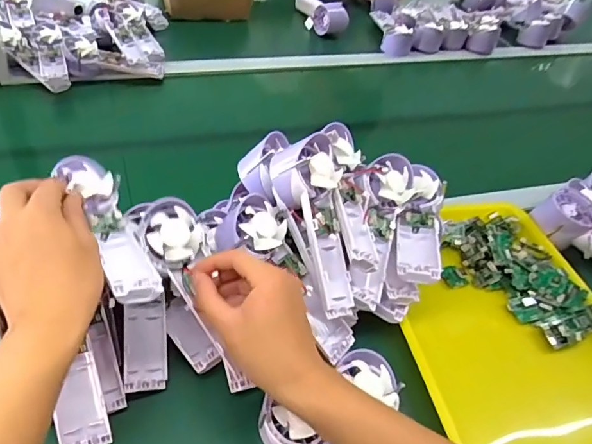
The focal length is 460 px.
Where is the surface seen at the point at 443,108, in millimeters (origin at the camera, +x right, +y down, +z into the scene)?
(375, -294, 1236)

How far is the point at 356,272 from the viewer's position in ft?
1.568

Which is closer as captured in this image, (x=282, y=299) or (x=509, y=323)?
(x=282, y=299)

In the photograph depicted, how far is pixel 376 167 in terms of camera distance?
1.680ft

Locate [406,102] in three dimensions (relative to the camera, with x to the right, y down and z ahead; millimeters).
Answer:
(289, -320, 1263)

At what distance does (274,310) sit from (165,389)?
156 millimetres

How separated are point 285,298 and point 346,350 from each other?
0.397ft

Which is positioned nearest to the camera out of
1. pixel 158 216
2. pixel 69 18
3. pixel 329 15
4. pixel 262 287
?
pixel 262 287

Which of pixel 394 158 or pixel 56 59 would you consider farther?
pixel 56 59

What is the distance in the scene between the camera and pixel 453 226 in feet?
2.027

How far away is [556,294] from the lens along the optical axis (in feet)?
1.830

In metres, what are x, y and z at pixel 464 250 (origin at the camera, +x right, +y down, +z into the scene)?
(0.209, 0.036, 0.609)

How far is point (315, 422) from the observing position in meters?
0.341

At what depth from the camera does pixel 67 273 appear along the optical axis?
29.5cm

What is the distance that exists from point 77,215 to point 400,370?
344 millimetres

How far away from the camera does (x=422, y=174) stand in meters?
0.582

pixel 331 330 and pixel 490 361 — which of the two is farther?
pixel 490 361

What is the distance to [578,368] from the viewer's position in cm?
53.2

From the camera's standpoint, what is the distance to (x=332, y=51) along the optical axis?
3.308ft

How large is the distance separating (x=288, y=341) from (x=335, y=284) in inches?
4.42

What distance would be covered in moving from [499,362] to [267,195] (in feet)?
1.054

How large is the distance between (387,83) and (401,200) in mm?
807

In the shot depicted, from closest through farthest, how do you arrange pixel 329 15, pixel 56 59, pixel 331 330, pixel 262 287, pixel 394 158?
pixel 262 287 → pixel 331 330 → pixel 394 158 → pixel 56 59 → pixel 329 15
